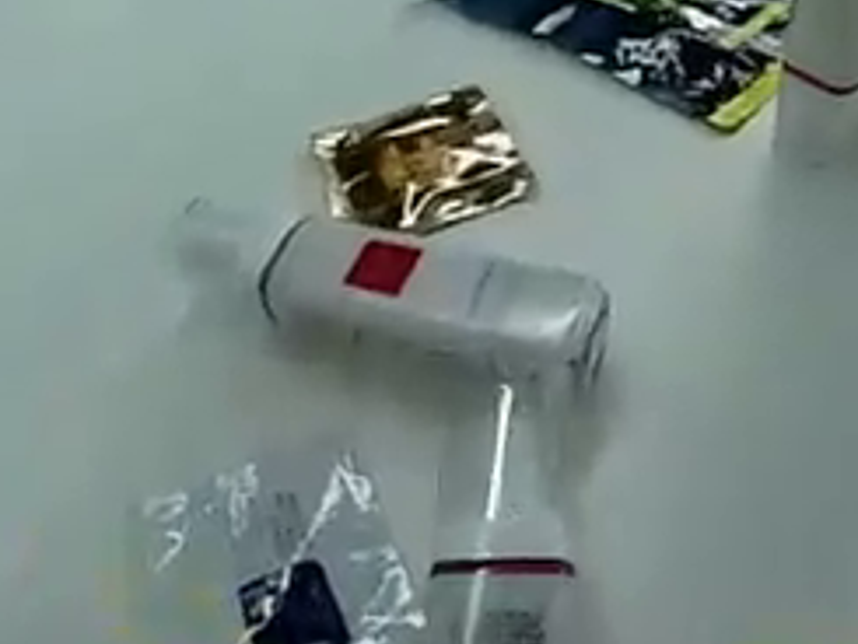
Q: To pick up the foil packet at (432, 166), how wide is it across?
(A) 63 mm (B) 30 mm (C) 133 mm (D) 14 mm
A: (A) 63 mm
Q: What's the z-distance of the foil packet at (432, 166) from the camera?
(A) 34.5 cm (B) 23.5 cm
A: (B) 23.5 cm
